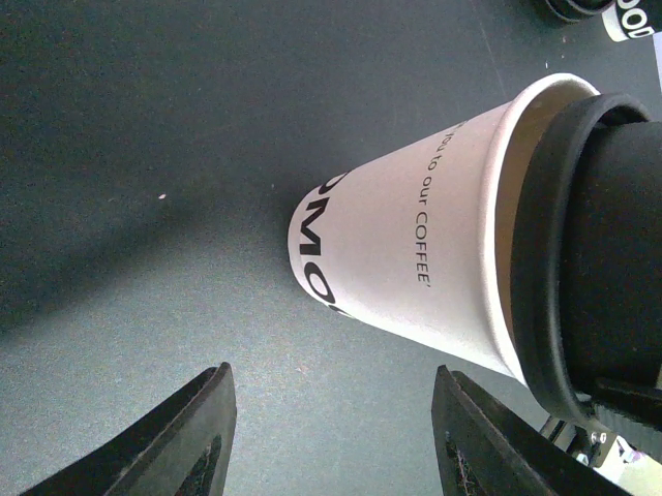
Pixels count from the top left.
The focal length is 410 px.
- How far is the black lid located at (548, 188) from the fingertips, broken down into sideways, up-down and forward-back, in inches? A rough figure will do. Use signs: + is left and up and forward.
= -2, 2, 0
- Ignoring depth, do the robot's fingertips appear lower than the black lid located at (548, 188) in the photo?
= yes
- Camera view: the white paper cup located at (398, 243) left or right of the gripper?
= right
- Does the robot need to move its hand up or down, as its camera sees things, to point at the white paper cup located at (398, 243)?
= up
